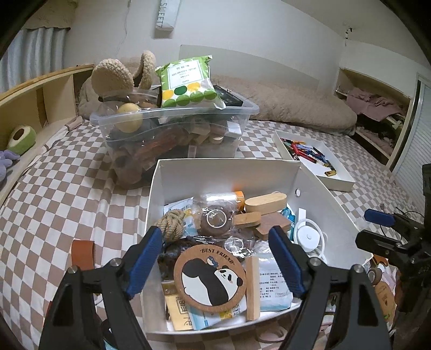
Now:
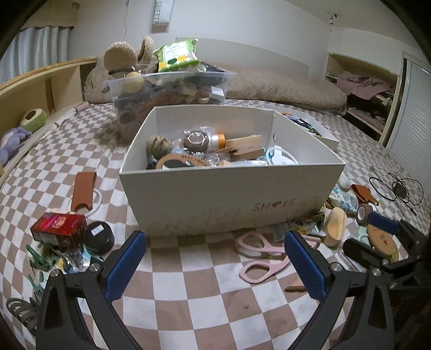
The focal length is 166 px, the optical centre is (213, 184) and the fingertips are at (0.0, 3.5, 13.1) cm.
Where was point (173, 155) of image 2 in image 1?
[190, 248]
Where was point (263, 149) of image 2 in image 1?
[289, 221]
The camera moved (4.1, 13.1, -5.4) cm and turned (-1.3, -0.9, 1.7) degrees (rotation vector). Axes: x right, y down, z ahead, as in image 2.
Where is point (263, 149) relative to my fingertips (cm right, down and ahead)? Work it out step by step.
Match in image 1: (289, 221)
Lens distortion: too large to triangulate
Estimated depth: about 31.8 cm
Right of the camera: about 9.9 cm
Down from the camera: about -7.2 cm
Offset = (right, down, depth) - fingertips = (9.9, -7.2, 31.8) - (0.0, 3.5, 13.1) = (9.9, -10.7, 18.7) cm
Between the fingers? no
